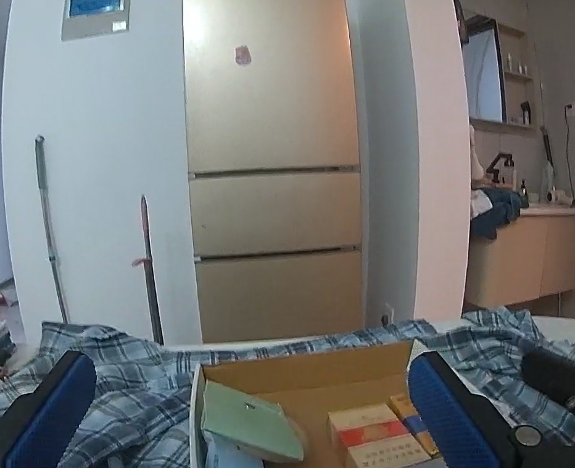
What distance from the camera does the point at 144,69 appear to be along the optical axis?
1.442m

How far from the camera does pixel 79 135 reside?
1428mm

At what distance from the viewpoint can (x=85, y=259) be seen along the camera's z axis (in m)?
1.509

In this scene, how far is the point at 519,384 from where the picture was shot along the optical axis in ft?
1.097

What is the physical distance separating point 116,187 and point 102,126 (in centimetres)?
27.6

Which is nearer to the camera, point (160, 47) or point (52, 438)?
point (52, 438)

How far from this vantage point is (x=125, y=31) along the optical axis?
1.394 metres

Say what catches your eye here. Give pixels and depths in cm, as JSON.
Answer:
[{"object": "green pouch", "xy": [253, 423], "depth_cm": 23.7}, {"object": "blue plaid shirt", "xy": [130, 451], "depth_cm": 25.2}, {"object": "fridge", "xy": [272, 149], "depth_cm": 109.2}]

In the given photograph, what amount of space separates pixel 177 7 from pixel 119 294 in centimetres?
132.7

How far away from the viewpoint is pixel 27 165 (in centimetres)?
139.4

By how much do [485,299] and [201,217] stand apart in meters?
1.172

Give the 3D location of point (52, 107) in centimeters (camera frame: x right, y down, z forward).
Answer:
(-102.6, -57.3, 138.1)

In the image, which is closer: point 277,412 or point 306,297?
point 277,412

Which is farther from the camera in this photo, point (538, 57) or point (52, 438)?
point (538, 57)

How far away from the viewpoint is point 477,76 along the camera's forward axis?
6.002ft

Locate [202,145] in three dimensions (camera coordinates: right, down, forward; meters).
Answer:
(-0.241, -0.256, 1.053)

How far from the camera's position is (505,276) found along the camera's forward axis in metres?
1.398

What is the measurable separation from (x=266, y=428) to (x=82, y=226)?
60.52 inches
